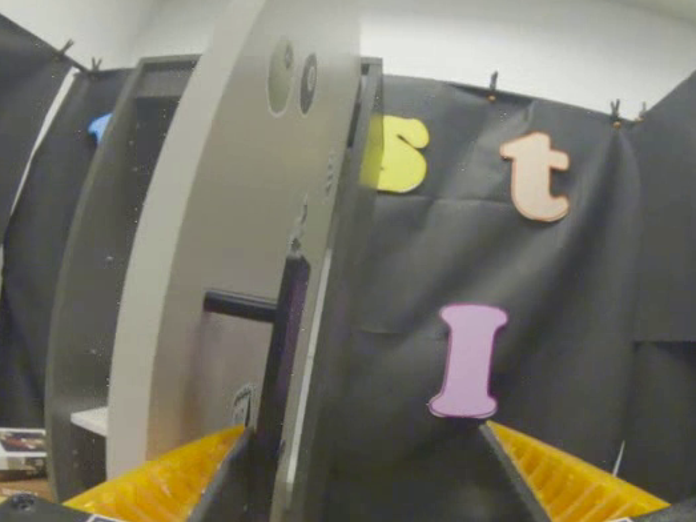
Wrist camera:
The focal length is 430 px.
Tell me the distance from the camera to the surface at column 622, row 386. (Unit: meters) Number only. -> 0.788
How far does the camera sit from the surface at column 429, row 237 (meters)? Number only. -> 0.996
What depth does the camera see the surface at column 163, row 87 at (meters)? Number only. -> 0.607
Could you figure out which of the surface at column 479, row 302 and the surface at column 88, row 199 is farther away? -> surface at column 479, row 302
